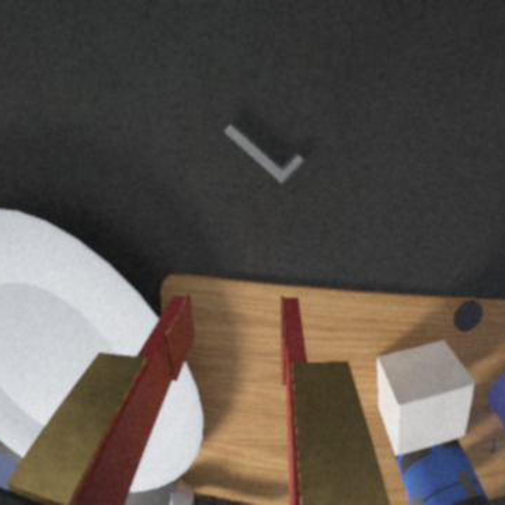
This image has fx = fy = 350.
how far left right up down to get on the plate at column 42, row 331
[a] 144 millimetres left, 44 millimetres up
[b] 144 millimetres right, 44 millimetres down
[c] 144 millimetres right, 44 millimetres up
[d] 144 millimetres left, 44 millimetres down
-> d
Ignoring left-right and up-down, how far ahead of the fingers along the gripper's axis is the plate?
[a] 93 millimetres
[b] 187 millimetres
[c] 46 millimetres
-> c
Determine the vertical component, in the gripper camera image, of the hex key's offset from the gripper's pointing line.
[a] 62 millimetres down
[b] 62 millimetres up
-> b
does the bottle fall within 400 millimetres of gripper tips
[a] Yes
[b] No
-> a
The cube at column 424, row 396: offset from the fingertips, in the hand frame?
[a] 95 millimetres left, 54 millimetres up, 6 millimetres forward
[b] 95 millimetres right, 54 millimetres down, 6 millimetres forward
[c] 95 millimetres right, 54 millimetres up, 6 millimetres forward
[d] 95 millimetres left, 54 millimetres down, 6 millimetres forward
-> b
